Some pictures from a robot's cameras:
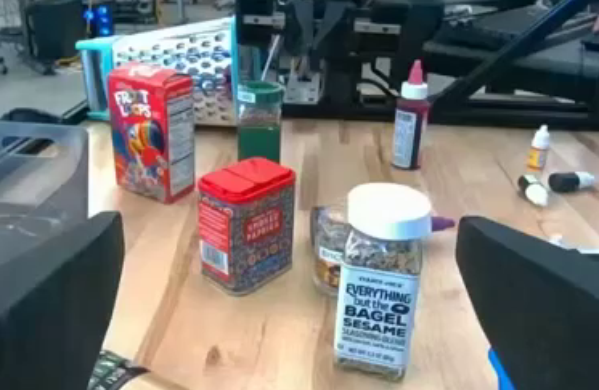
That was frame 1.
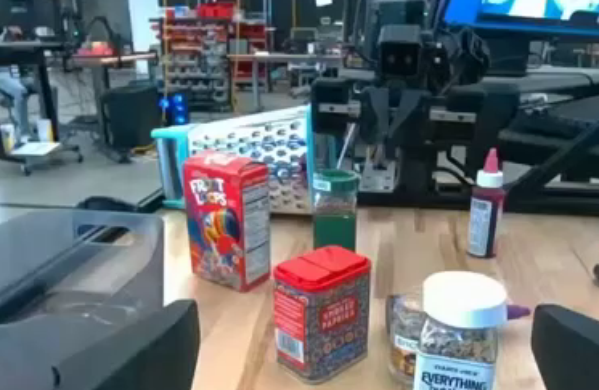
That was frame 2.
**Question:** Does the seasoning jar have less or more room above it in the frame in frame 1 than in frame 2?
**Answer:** Less

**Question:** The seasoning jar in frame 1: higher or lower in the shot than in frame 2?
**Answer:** Higher

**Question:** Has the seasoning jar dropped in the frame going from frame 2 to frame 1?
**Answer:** No

